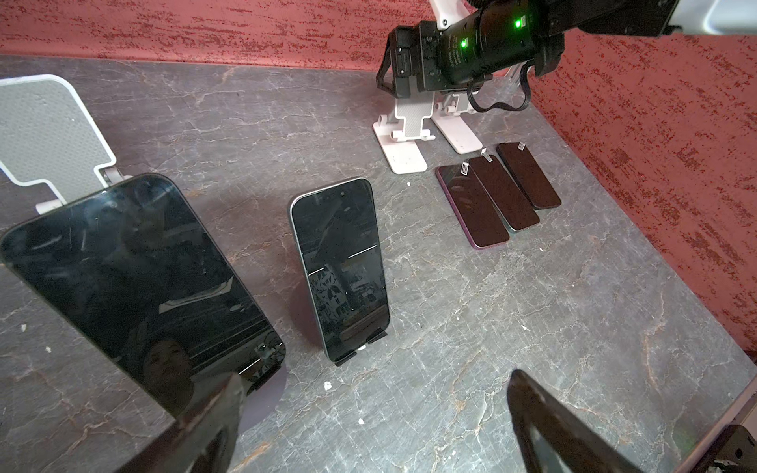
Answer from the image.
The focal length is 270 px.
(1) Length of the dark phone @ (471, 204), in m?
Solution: 0.144 metres, roughly.
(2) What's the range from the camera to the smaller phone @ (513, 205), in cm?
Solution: It's about 45.0 centimetres away.
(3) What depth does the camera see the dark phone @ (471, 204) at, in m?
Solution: Its depth is about 0.423 metres.
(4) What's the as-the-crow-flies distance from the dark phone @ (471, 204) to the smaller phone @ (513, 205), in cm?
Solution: Around 8.6 centimetres, point to point.
